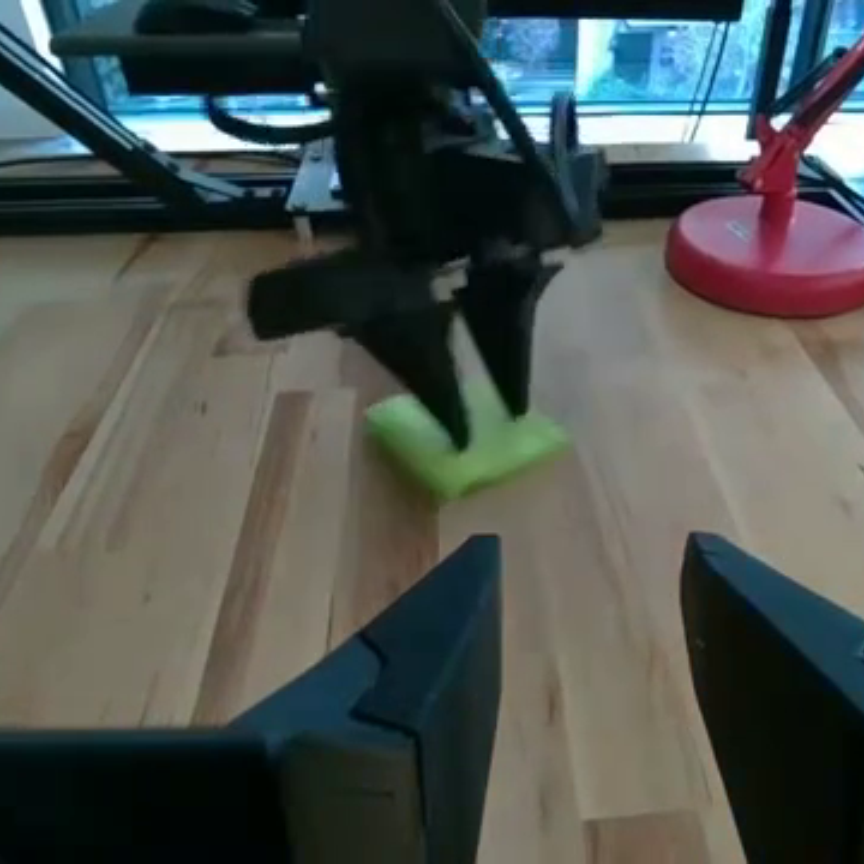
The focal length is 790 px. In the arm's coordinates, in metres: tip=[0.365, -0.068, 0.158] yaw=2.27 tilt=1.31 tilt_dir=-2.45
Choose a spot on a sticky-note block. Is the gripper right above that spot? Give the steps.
Sticky-note block: pixel (495, 452)
Where the gripper would land: below the image
Error right in the image ~ -0.025 m
Error up in the image ~ 0.230 m
Image right, in the arm's axes = (cos(yaw), sin(yaw)) = (cos(2.27), sin(2.27)) = (-0.644, 0.765)
Image up, in the arm's axes = (-sin(yaw), cos(yaw)) = (-0.765, -0.644)
Move = error right * image right + error up * image up = -0.025 * (-0.644, 0.765) + 0.230 * (-0.765, -0.644) = (-0.160, -0.167) m
Target = tip + move = (0.365, -0.068) + (-0.160, -0.167) = (0.205, -0.235) m
Distance to move = sqrt((-0.160)**2 + (-0.167)**2) = 0.231 m
Lined up (within 0.02 m)? 0.231 >= 0.02, so no
